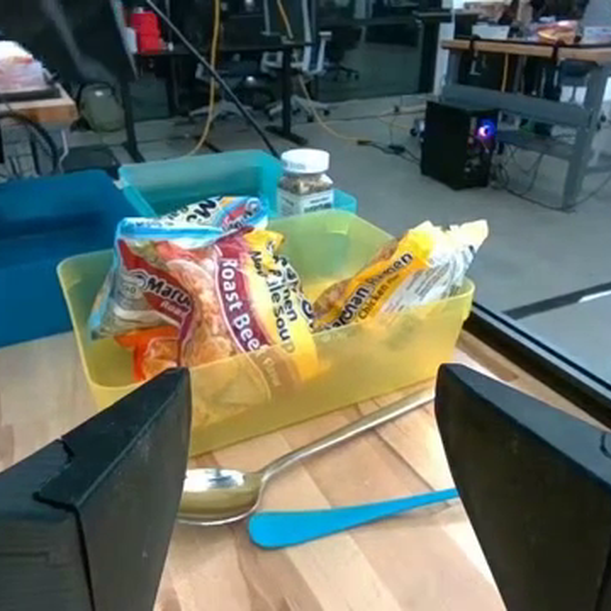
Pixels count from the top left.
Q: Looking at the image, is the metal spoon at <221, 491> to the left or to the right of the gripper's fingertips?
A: left
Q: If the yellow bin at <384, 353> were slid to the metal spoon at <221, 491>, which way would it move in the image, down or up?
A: down
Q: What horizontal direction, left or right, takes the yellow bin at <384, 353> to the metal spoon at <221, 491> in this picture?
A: left
